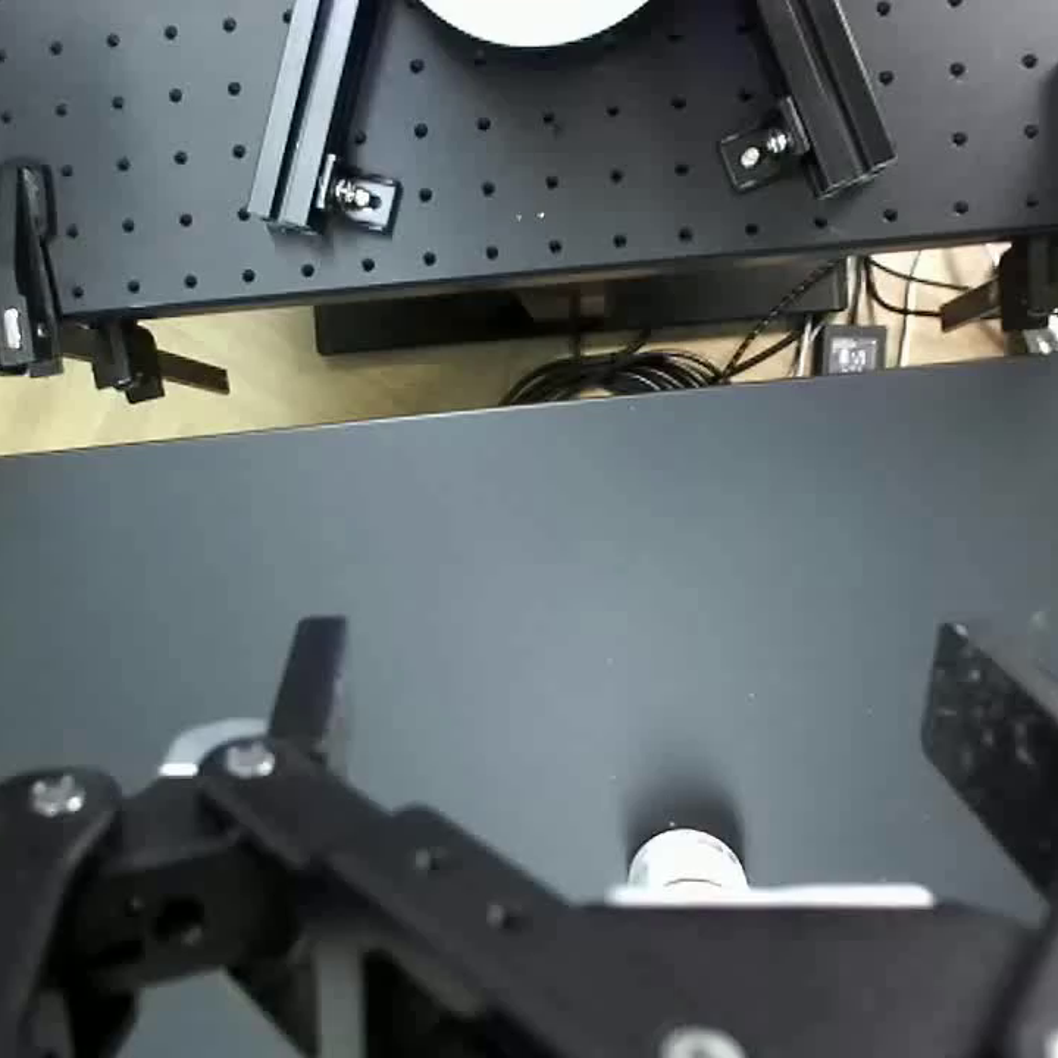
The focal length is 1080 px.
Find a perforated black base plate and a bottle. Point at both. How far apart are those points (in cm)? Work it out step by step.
Perforated black base plate: at (500, 191), depth ~ 50.8 cm
Bottle: at (688, 857), depth ~ 49.1 cm
Gap across the image ~ 32.0 cm
Depth gap = 50.8 - 49.1 = 1.7 cm
Distance = sqrt(gap across the image**2 + depth gap**2) = sqrt(32.0**2 + 1.7**2) = 32.0 cm
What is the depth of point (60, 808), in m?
0.103
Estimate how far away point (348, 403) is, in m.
1.281
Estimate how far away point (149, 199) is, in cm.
53.4
